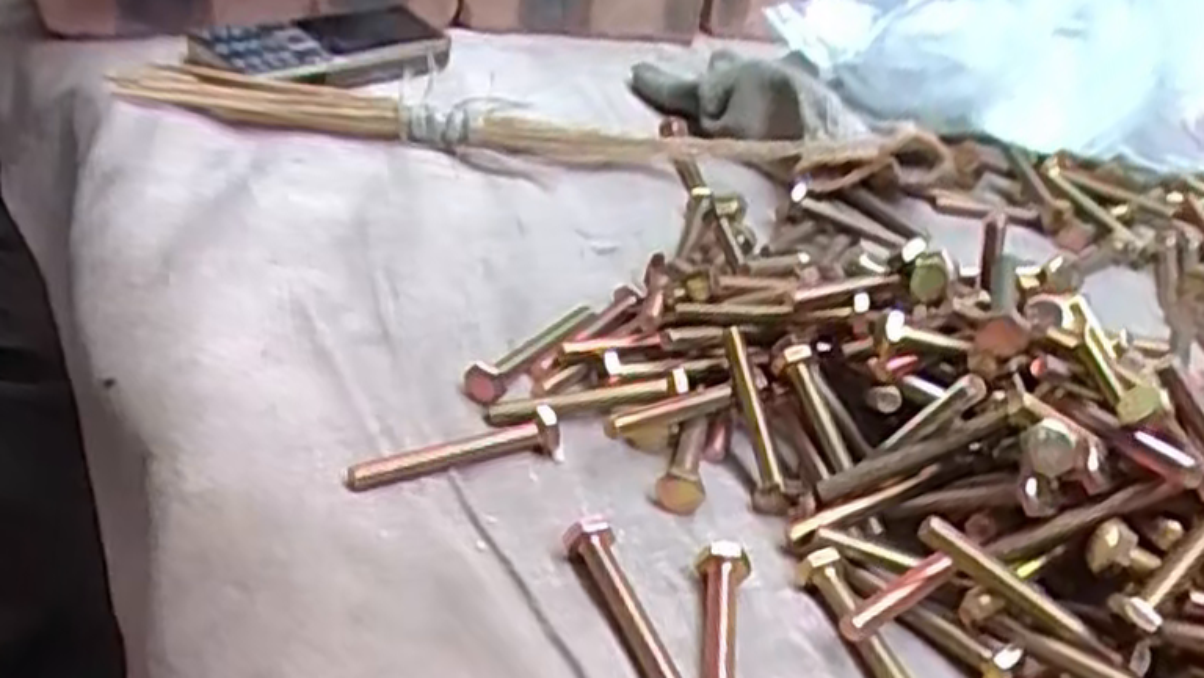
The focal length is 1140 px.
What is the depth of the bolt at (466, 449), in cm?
34.6
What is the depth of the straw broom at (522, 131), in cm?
53.6
